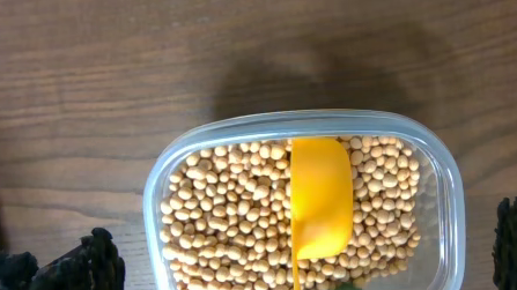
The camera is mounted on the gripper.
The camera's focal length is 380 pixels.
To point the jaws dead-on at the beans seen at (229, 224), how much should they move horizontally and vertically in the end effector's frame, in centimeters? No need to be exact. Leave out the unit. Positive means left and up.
[3, -6]

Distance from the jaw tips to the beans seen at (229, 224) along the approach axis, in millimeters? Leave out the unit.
87

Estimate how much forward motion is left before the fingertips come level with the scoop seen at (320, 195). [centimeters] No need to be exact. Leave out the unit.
9

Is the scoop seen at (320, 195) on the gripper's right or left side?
right

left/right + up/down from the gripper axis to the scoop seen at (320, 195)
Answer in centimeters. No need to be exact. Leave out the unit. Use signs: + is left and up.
[-1, -5]

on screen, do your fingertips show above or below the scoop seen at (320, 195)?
below

